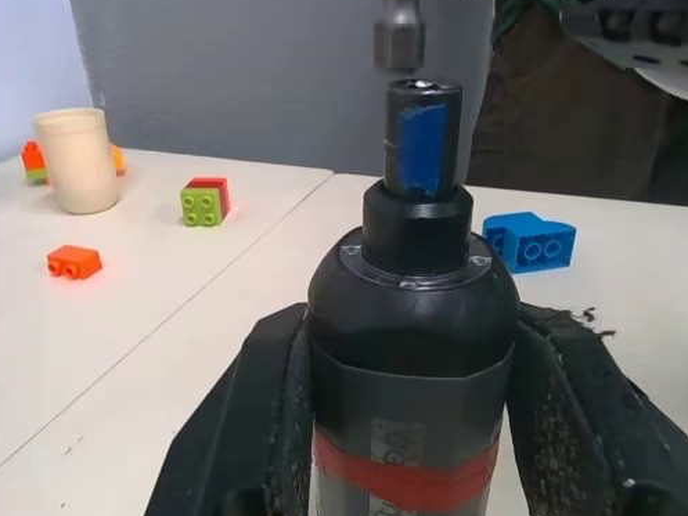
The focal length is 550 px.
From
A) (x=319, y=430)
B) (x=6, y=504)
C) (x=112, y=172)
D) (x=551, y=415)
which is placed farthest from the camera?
(x=112, y=172)

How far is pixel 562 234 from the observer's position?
0.387 m

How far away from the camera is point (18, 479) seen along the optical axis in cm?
24.0

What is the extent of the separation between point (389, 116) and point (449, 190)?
0.013 metres

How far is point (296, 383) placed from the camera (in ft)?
0.254

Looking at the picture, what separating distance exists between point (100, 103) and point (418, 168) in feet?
2.880

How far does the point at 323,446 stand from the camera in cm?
9.4

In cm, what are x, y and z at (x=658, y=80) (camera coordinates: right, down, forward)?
(7.4, -4.2, 12.6)

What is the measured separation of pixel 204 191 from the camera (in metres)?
0.481

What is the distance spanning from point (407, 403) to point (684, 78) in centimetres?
9.8

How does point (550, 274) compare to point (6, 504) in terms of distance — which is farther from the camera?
point (550, 274)

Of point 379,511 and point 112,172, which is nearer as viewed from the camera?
point 379,511

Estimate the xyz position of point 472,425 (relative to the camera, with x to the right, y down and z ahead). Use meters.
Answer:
(0.020, 0.026, 0.083)

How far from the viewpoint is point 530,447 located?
80mm

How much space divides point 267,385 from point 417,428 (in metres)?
0.025

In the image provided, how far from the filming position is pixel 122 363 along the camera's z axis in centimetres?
31.4

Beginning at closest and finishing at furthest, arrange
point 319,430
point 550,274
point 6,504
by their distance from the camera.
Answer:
point 319,430, point 6,504, point 550,274

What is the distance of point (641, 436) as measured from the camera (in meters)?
0.062

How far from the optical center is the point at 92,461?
0.815 feet

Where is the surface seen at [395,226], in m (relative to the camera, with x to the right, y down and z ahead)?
(0.007, -0.004, 0.078)

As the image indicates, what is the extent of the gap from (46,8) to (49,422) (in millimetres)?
668

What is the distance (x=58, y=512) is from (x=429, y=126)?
0.764 feet

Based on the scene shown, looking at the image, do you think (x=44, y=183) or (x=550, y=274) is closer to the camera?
(x=550, y=274)
